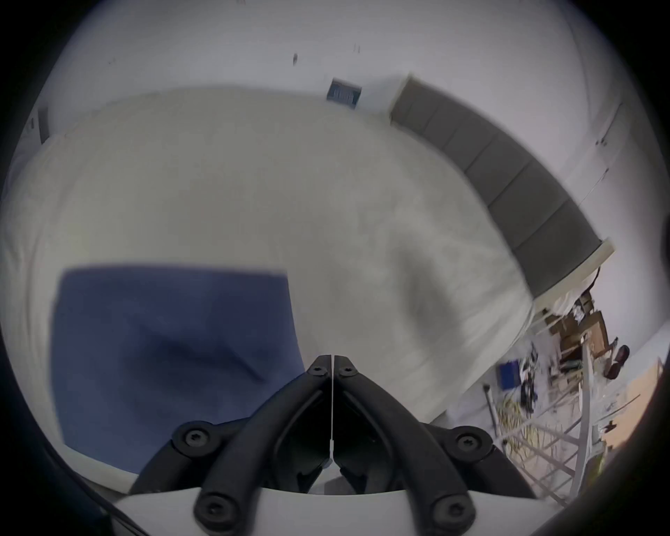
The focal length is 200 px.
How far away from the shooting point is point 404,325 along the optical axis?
8.70 inches

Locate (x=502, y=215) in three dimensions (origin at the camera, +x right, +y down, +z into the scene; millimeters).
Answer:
(531, -172, 470)

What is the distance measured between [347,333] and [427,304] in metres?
0.130

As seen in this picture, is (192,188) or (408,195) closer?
(192,188)

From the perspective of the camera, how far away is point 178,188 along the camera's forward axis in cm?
18.7

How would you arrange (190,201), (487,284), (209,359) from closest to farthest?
(209,359) → (190,201) → (487,284)

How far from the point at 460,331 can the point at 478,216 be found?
1.408ft

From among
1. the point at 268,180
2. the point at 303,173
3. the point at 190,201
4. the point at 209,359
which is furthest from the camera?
the point at 303,173

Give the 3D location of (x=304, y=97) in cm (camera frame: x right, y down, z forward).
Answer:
(-12.7, -71.5, 62.0)

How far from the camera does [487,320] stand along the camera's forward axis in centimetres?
28.8

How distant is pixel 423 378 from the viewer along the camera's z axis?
19.3 centimetres

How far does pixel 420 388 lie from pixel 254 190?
12.46 inches

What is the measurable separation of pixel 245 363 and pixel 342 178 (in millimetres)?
308

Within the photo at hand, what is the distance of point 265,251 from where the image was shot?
0.651 feet

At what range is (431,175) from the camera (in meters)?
0.521

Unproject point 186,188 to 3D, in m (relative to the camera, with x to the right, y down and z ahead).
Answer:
(-0.188, -0.102, 0.192)

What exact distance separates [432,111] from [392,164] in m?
0.565

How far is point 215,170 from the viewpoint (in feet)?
0.734

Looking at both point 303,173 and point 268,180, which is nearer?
point 268,180

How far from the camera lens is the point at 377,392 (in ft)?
0.227

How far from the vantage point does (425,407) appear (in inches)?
6.86

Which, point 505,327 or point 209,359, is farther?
point 505,327

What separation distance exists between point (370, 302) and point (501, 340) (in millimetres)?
306
